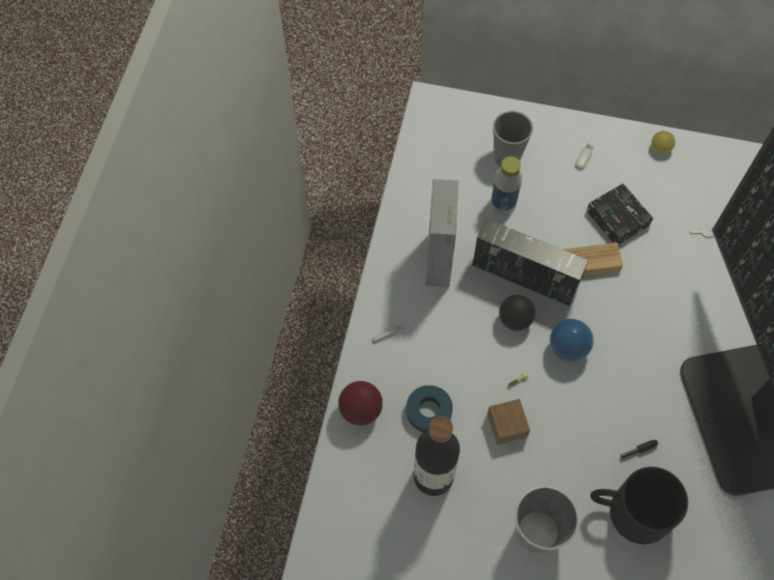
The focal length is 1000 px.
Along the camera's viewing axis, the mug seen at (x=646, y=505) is 1.4 m out.
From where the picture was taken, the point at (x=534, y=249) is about 1.5 m away.
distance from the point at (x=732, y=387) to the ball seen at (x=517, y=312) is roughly 0.3 m
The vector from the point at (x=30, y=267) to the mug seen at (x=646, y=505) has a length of 1.6 m.
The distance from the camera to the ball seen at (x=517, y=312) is 1.5 m.
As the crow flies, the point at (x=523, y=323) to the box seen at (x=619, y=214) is 0.3 m.
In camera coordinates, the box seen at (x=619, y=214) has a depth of 1.6 m.
